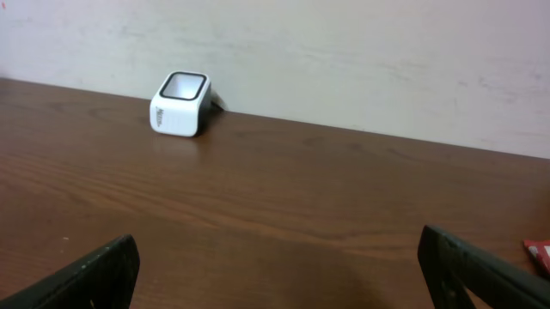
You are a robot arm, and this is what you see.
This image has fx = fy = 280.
**how much left or right till im lined up with the red-orange snack packet
[centimeters] Format: JSON Count left as positive.**
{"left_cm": -31.6}

**What's the along-axis gap between the gripper tips and the red-orange snack packet in centimeters? Format: JSON**
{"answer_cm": 18.8}

